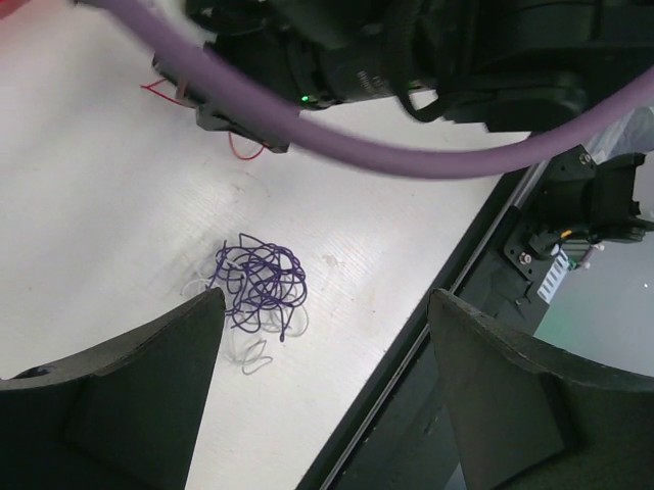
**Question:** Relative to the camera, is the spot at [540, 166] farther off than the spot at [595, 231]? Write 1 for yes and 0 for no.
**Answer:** 1

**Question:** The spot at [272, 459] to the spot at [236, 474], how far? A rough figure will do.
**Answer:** 4 centimeters

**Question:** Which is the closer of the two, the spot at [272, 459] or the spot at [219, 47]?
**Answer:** The spot at [219, 47]

